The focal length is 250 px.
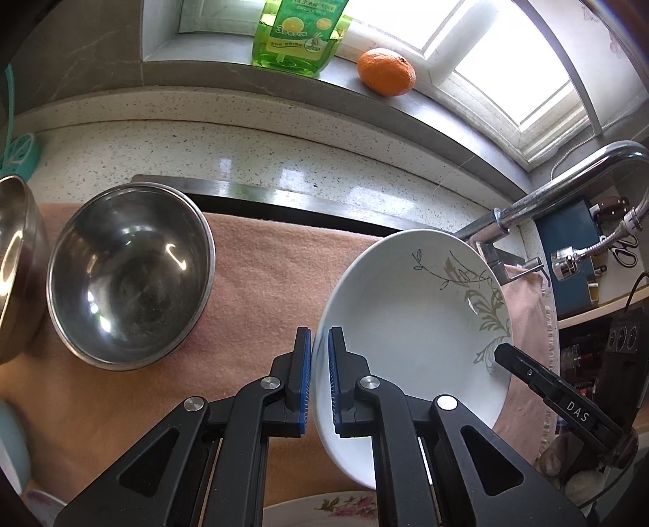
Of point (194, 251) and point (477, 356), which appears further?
point (477, 356)

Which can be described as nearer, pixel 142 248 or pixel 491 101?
pixel 142 248

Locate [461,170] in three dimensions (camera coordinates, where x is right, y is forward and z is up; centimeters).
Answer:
(23.1, 33.6, 16.1)

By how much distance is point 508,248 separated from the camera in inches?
16.06

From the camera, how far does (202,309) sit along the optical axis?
0.110 m

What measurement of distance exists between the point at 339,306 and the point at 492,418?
0.550 ft

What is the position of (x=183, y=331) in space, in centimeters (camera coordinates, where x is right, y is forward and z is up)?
(-6.4, 10.2, -2.9)

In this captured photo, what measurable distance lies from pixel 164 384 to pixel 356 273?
146 millimetres

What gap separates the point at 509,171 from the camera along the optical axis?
0.366 metres

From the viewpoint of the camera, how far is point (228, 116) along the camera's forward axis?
0.248m

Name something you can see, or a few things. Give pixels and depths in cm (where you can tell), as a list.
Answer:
- pink towel (268, 284): 18.4 cm
- floral plate (325, 509)
- white plate (410, 324): 17.0 cm
- steel bowl (130, 276): 13.2 cm

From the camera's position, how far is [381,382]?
7.7cm

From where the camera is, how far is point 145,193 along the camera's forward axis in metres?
0.122

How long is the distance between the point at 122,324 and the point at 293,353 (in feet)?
0.378

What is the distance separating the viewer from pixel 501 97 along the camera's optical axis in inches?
13.37

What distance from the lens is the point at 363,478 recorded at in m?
0.101

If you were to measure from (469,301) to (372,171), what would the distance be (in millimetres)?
219

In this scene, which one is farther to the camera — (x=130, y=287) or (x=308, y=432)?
(x=308, y=432)
